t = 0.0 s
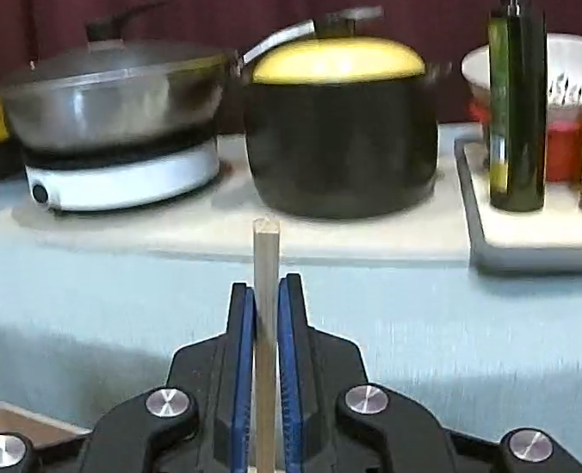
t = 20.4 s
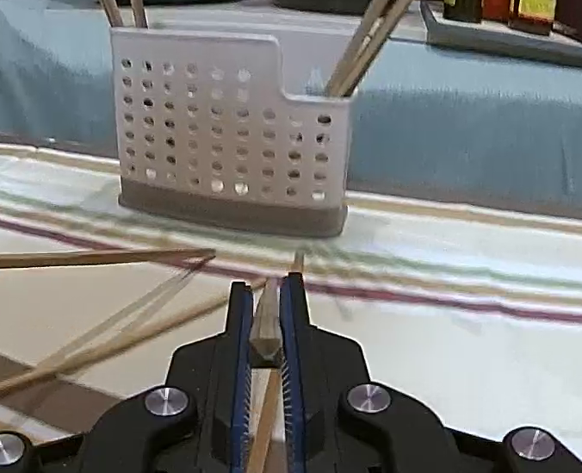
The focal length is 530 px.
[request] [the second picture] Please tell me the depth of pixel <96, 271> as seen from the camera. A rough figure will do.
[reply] 340 millimetres.
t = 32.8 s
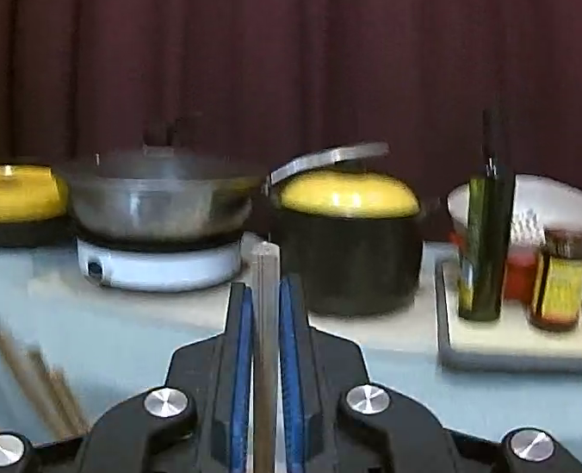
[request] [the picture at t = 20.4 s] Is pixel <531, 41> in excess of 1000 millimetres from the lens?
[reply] No.
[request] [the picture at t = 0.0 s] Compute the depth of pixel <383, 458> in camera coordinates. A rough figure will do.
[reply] 74 millimetres.
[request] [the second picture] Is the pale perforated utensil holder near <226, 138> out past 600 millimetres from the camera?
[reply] No.
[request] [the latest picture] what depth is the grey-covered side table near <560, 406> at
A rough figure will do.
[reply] 507 millimetres.
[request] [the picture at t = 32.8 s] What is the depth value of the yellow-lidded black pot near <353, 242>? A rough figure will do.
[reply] 665 millimetres.
